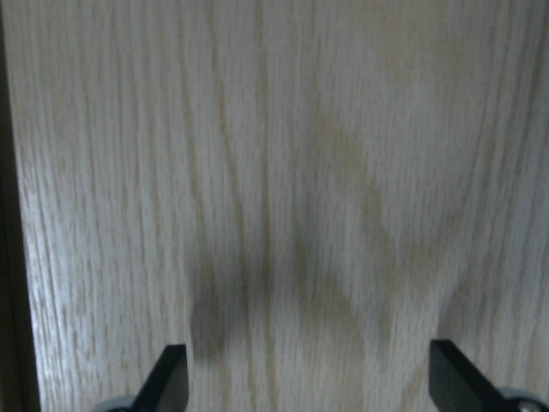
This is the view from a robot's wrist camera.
<question>Could you estimate how far the spot at pixel <180, 397> is from the camera?</question>
<answer>About 13.5 centimeters.</answer>
<question>Range to the spot at pixel <185, 377>?</question>
<answer>About 14.3 centimeters.</answer>
<question>Determine whether the spot at pixel <430, 373> is located at a distance greater than 20 centimeters from the camera. (yes/no)</question>
<answer>No.</answer>
<question>Say which is nearer to the lens: the spot at pixel <516, 397> or the spot at pixel <491, 377>.</question>
<answer>The spot at pixel <516, 397>.</answer>
